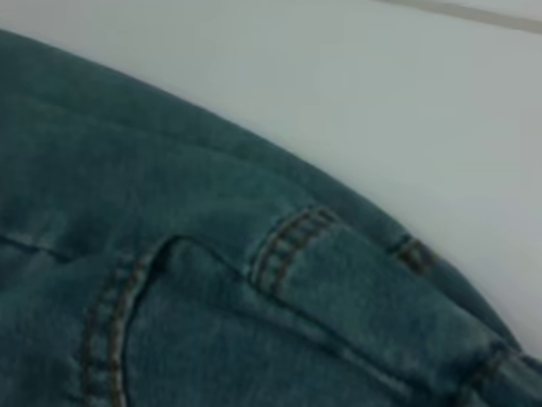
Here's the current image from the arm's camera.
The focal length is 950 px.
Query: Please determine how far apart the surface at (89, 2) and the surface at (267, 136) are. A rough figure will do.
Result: ~3 inches
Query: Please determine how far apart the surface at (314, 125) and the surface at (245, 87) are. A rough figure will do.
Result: ~1 inch
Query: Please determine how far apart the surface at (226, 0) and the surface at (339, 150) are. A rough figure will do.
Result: ~3 inches
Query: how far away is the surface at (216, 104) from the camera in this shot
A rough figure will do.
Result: ~12 inches
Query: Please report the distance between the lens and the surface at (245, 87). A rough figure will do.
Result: ~12 inches
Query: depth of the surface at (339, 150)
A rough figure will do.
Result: ~11 inches
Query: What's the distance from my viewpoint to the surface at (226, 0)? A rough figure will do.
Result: ~13 inches
